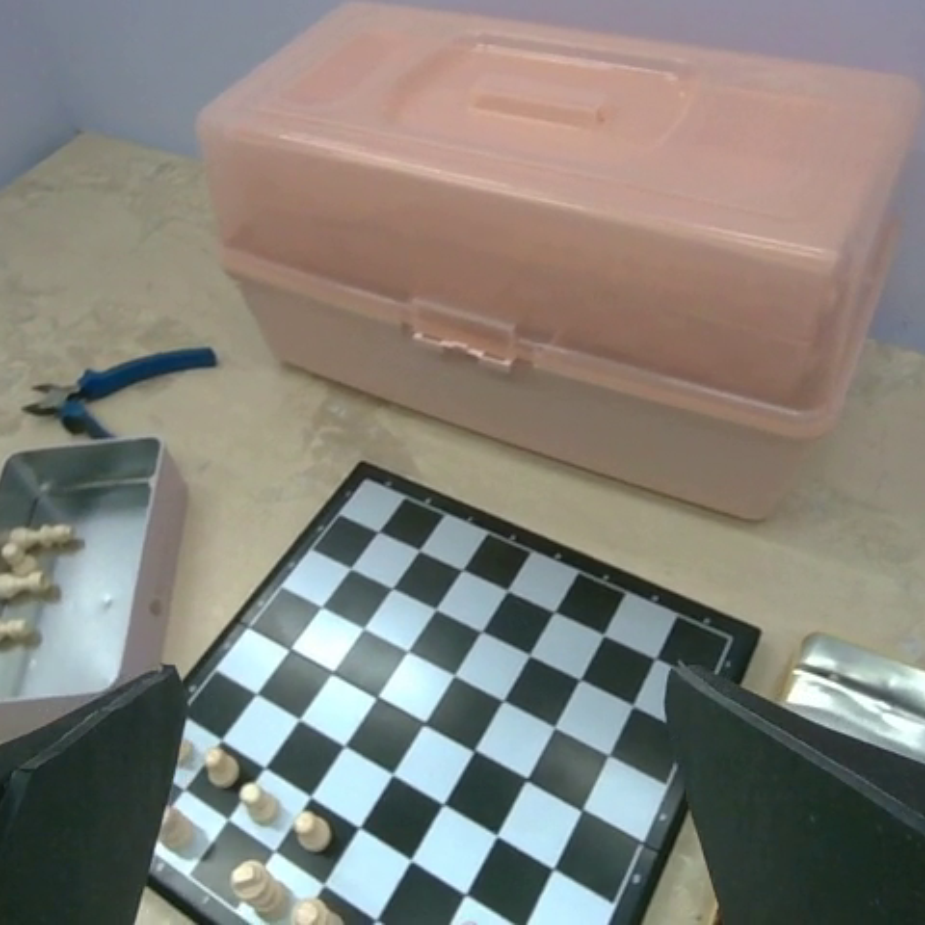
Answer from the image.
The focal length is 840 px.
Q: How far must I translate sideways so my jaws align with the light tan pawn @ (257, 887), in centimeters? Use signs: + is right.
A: -8
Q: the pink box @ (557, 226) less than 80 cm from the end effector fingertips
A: yes
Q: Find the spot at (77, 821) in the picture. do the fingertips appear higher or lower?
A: higher
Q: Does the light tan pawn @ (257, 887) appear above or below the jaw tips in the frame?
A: below
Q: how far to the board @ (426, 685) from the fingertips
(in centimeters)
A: 34
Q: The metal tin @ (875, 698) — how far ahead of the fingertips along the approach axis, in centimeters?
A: 16
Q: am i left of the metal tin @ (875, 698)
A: yes
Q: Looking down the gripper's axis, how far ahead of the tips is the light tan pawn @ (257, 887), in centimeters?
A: 8
